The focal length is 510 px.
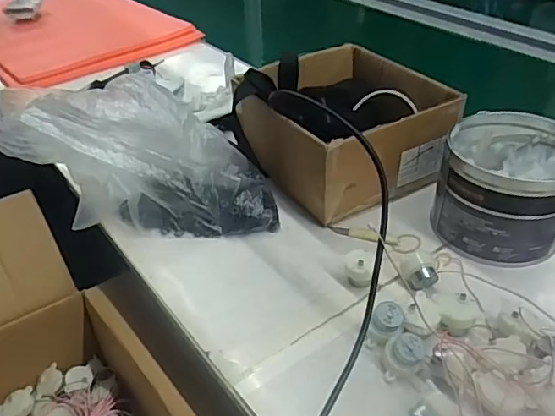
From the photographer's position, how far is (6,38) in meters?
1.017

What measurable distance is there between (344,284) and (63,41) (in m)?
0.823

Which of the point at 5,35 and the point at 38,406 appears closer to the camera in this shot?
the point at 38,406

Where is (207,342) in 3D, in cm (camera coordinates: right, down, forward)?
(-6.2, 12.0, 44.6)

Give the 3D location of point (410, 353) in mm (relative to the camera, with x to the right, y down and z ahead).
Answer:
(104, 114, 399)

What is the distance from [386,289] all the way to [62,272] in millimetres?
377

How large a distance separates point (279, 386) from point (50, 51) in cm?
84.9

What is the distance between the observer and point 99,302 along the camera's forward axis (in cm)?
59.6

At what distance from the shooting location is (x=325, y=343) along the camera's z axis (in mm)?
439

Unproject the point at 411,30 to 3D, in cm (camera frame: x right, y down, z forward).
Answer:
(38.5, -50.9, 150.7)

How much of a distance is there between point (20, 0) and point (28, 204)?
0.698 m

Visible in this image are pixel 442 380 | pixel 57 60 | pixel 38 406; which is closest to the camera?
pixel 442 380

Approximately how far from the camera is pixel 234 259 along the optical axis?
0.532 meters

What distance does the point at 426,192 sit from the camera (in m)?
0.585

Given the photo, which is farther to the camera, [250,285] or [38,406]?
[38,406]

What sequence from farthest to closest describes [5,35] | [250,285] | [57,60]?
[5,35]
[57,60]
[250,285]

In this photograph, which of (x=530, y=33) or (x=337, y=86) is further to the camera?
(x=530, y=33)

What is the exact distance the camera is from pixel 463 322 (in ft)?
1.415

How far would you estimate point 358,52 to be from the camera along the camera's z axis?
676 mm

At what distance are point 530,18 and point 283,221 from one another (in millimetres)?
900

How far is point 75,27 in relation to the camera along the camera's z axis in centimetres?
106.6

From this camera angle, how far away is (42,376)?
0.616 m

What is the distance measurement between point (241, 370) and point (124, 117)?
292 millimetres
